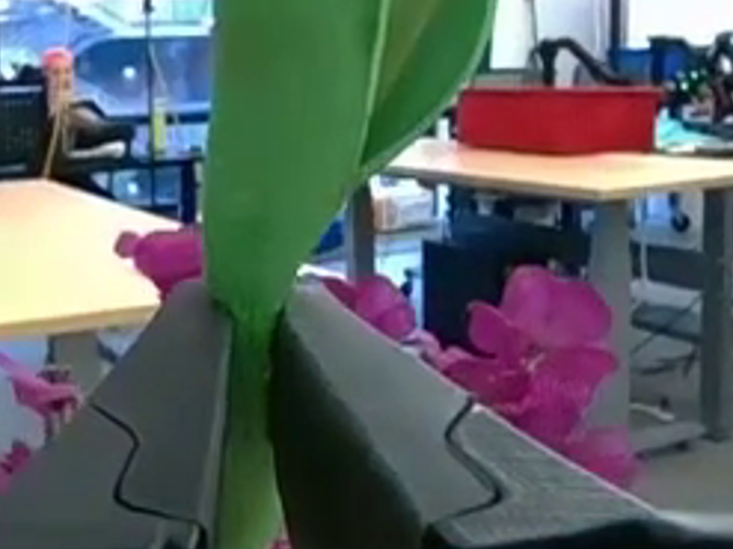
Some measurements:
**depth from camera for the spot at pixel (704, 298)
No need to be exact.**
Along the camera's viewing axis, the spot at pixel (704, 298) is 331 cm out.

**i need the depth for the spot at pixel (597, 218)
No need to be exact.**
From where the picture was taken, the spot at pixel (597, 218) is about 304 cm away.

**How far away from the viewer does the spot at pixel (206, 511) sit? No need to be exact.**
Judging by eye, the spot at pixel (206, 511) is 6 cm from the camera.

